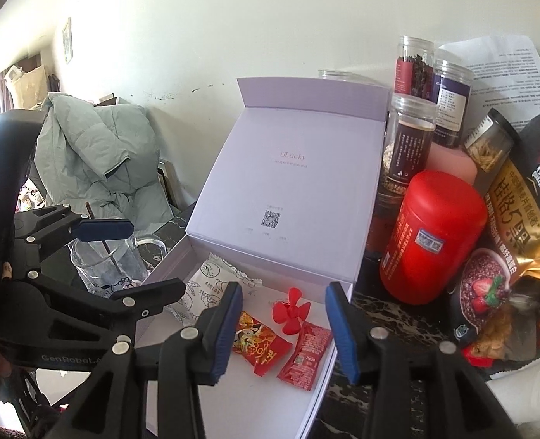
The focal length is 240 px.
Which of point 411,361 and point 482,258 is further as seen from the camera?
point 482,258

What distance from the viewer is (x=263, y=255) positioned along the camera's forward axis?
26.6 centimetres

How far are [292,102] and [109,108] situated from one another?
2.546ft

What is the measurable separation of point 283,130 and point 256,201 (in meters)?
0.114

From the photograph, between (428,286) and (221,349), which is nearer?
(221,349)

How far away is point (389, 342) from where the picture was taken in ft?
0.223

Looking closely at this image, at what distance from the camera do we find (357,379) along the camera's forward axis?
0.204 feet

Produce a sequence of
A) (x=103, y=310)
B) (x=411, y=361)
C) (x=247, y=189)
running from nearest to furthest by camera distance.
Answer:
(x=411, y=361)
(x=103, y=310)
(x=247, y=189)

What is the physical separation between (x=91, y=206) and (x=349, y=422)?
0.799 m

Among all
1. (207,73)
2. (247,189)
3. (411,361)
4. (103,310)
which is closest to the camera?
(411,361)

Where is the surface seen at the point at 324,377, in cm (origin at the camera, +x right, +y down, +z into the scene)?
(4.8, 14.5, 17.9)

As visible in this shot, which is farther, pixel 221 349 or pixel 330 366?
pixel 330 366

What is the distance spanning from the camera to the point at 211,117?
0.602 metres

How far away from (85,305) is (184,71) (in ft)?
2.241

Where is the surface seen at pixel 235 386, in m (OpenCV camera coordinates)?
(-0.038, 0.171, 0.201)

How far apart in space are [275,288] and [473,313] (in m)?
0.245

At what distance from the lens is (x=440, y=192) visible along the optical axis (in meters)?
0.193

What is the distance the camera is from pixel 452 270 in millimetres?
206

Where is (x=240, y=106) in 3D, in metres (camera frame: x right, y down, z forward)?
(-0.075, -0.275, 0.530)

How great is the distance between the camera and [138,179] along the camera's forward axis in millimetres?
770

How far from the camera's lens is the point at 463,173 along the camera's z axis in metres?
0.226

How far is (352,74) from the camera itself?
0.340m

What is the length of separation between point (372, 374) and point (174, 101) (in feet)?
2.624
